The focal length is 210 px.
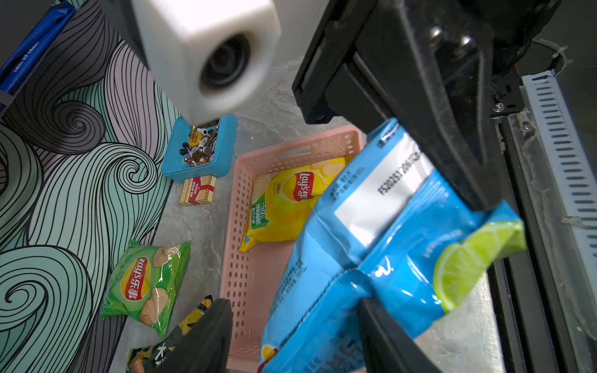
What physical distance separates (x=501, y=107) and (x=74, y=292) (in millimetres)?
889

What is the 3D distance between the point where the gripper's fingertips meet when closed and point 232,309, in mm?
312

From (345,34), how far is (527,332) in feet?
1.282

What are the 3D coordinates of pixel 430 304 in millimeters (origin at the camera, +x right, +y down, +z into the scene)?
(51, 40, 78)

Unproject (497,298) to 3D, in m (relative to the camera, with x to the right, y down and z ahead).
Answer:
(0.274, 0.138, 0.282)

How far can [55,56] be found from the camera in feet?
1.421

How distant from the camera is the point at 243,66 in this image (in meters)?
0.065

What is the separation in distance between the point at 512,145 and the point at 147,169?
0.812m

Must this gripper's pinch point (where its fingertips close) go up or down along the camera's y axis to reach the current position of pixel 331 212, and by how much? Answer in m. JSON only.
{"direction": "up", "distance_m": 0.042}

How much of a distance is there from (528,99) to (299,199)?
0.413 meters

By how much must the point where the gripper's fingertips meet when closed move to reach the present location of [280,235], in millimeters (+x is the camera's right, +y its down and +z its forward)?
(-26, 28, 284)

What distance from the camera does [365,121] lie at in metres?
0.094

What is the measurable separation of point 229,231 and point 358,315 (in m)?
0.330

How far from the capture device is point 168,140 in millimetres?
654

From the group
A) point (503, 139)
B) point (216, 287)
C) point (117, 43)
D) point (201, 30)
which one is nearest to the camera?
point (201, 30)

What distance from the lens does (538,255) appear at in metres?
0.280

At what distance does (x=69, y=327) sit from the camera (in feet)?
1.441

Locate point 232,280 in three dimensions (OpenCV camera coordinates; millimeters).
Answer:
(-108, 149, 367)

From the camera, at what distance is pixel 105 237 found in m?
0.503

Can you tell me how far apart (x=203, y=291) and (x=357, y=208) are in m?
0.472

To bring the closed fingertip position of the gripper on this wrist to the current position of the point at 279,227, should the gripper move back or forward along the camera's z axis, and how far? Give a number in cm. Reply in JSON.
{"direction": "forward", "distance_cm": 27.2}

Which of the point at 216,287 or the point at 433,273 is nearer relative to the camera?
the point at 433,273

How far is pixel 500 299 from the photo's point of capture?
0.279 metres

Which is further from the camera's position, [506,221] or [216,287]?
[216,287]

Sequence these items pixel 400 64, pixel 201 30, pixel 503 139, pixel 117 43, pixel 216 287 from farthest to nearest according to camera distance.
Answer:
pixel 117 43 > pixel 216 287 > pixel 503 139 > pixel 400 64 > pixel 201 30

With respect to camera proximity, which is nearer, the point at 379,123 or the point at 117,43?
the point at 379,123

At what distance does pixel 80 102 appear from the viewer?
1.542 ft
